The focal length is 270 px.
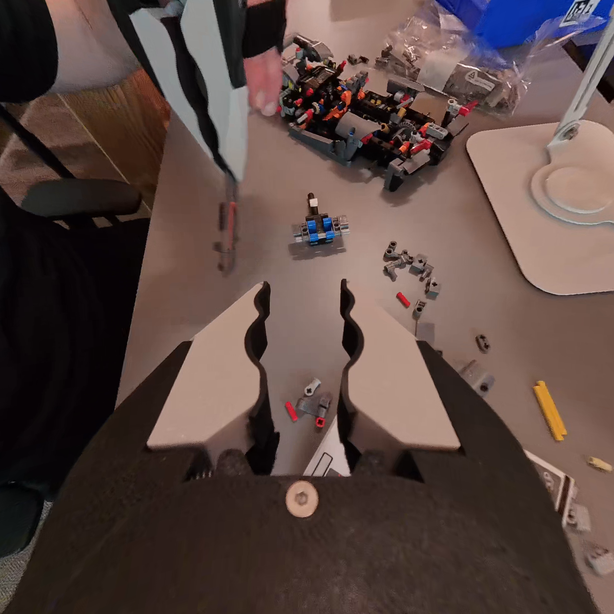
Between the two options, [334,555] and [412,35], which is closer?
[334,555]

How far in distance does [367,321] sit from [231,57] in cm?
17.1

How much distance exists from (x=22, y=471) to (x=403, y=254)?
0.489 m

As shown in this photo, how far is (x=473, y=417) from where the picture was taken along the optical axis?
6.8cm

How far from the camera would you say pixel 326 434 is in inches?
8.37

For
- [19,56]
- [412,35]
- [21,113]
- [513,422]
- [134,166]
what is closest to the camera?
[513,422]

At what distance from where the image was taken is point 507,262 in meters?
0.272

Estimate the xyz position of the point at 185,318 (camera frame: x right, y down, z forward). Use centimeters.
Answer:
(-12.0, 1.2, 26.9)

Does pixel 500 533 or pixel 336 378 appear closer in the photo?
pixel 500 533

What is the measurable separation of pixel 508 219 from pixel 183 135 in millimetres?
419

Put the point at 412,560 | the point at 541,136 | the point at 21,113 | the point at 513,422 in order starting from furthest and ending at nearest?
the point at 21,113 → the point at 541,136 → the point at 513,422 → the point at 412,560

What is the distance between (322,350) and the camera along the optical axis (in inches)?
9.72

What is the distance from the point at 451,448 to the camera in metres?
0.062

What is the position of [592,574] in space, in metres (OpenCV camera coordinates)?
(0.184, 0.173, 0.175)

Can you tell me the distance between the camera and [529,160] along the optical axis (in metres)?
0.319

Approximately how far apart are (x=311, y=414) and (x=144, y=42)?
10.96 inches

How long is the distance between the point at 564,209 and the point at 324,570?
38.3 centimetres

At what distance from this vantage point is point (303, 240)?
27.3 cm

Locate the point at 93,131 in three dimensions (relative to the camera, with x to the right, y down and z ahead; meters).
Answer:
(-0.489, -0.400, 0.629)

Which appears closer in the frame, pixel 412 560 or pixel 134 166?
pixel 412 560

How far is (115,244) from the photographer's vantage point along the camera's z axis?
0.462m

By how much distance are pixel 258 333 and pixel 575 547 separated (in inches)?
10.21

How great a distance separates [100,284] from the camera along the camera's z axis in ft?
1.241
